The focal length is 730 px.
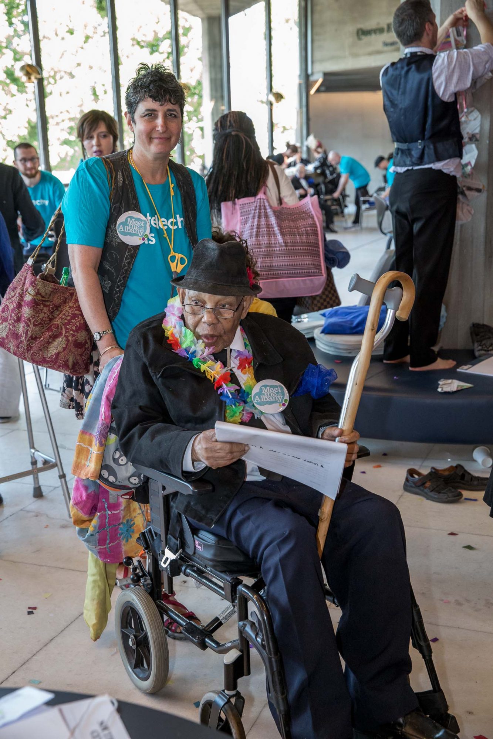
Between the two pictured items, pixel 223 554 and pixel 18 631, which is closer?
pixel 223 554

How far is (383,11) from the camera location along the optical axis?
679 inches

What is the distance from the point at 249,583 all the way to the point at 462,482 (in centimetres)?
125

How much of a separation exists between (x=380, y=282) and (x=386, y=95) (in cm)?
235

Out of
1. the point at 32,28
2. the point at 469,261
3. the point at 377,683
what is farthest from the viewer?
the point at 32,28

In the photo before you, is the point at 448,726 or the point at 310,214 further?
the point at 310,214

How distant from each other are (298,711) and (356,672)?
21 centimetres

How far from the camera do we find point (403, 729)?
5.33ft

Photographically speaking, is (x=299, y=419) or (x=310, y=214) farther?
(x=310, y=214)

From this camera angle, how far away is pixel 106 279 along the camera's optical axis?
7.43ft

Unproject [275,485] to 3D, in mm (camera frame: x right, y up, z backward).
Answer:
(75, -301, -1897)

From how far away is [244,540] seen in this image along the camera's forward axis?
1702mm

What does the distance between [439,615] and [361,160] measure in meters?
22.0

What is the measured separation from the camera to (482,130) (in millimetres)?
4020

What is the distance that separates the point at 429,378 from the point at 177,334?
7.06 ft

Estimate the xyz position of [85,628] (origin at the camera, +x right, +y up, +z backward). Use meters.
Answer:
(-0.53, -0.86, -2.43)

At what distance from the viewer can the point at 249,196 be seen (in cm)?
378

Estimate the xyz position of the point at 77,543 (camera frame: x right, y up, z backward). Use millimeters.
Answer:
(-700, -719, -3018)

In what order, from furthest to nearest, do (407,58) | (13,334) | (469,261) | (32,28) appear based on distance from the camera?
(32,28), (469,261), (407,58), (13,334)

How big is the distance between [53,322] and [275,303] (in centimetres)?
180

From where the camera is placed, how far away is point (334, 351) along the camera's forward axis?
4.12 meters

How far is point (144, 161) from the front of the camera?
227cm

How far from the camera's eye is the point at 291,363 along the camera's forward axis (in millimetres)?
1979
